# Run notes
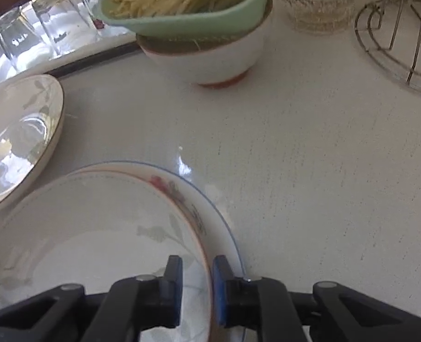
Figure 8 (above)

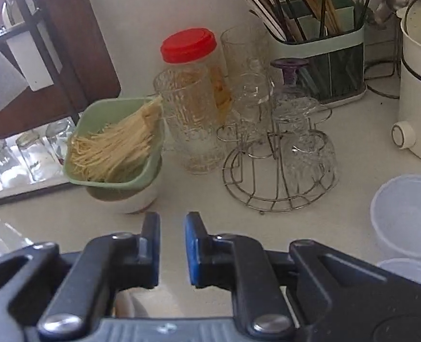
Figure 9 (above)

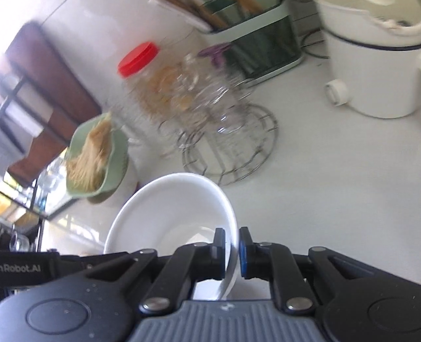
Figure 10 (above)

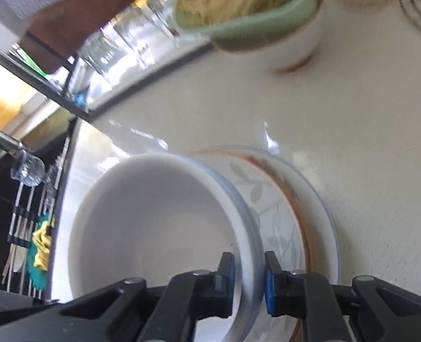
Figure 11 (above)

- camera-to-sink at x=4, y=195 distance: 34.5 inches
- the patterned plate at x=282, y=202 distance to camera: 7.4 inches
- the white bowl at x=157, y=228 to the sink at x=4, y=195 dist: 38.5 inches
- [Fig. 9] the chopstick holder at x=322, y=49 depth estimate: 20.3 inches
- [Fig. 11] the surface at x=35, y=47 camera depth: 16.4 inches
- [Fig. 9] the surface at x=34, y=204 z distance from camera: 22.6 inches
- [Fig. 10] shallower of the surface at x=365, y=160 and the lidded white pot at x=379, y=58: the lidded white pot at x=379, y=58
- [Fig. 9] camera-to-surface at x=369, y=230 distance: 16.2 inches
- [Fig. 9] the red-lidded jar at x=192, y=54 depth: 20.6 inches
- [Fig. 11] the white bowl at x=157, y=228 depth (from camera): 6.9 inches
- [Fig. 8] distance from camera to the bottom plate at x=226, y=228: 6.7 inches
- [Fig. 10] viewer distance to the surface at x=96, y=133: 12.9 inches
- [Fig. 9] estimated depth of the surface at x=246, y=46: 20.8 inches
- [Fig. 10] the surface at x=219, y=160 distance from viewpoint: 15.3 inches
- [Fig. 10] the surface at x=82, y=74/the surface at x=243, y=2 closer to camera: the surface at x=243, y=2
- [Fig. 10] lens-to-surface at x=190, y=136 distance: 17.6 inches
